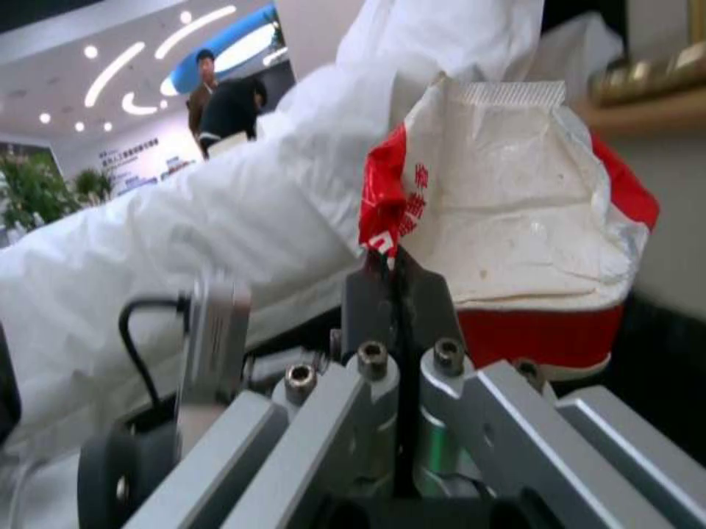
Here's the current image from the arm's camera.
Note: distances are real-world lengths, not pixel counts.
Q1. Please give distance of the spot at pixel (284, 156) from the spot at pixel (95, 313). A rough figure will do.
A1. 290 mm

Q2. What's the distance to the spot at pixel (329, 123) from the camera position? A rough figure will do.
A2. 461 mm

Q3. Can you tell how far the spot at pixel (301, 192) is from the camera? A rough figure will do.
A3. 498 mm

Q4. What is the depth value of the spot at pixel (95, 313)? A rough figure will do.
A4. 458 mm

Q5. closer one? the spot at pixel (635, 123) / the spot at pixel (209, 220)
A5. the spot at pixel (635, 123)

Q6. For this image, determine the depth of the spot at pixel (284, 156). A rough figure will do.
A6. 500 mm

